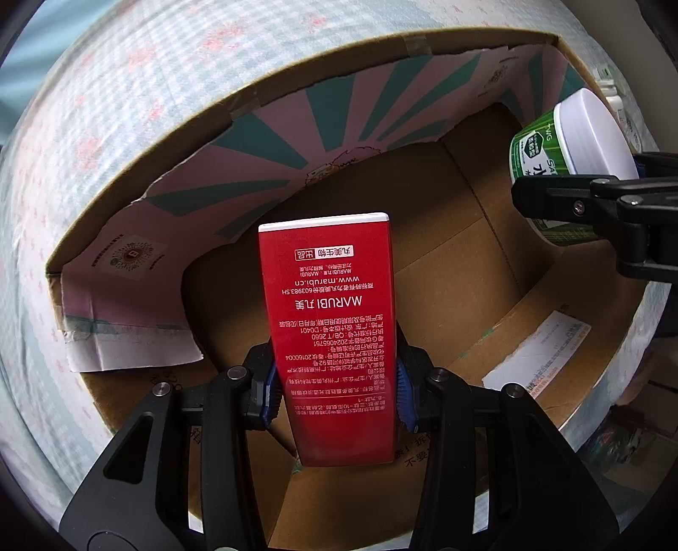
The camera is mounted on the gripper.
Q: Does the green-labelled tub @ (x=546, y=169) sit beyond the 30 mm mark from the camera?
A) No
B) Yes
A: B
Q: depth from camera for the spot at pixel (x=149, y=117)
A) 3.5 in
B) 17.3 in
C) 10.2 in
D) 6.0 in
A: D
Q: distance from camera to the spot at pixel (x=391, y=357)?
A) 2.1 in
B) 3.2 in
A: B
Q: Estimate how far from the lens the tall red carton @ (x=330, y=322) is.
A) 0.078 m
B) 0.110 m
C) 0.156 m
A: A
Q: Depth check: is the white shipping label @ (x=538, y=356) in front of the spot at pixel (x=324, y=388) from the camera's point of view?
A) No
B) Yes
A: A
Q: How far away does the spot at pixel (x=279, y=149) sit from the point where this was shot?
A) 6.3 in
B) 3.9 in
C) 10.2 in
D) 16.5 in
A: B
